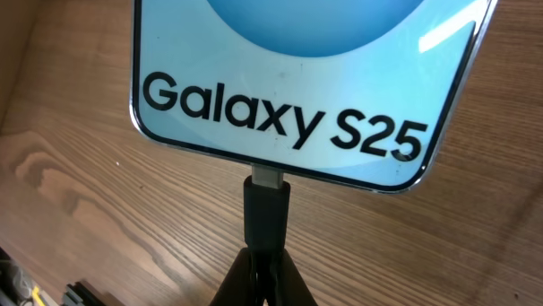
farther from viewpoint the point at column 136, row 243 vs the point at column 540, row 84 - the point at column 136, row 243
the point at column 480, row 100 range from camera - 265 mm
the point at column 37, row 99 z-depth - 579 mm
greater camera distance (the point at column 533, row 197, the point at column 248, row 142) - the point at column 533, row 197
point-to-point distance the point at column 37, row 99–the point at column 248, row 142 - 708 mm
distance from the point at column 136, row 243 to the point at column 480, row 100 - 446 mm
3D dist the point at column 300, row 85 to the point at column 540, row 84 - 294 mm
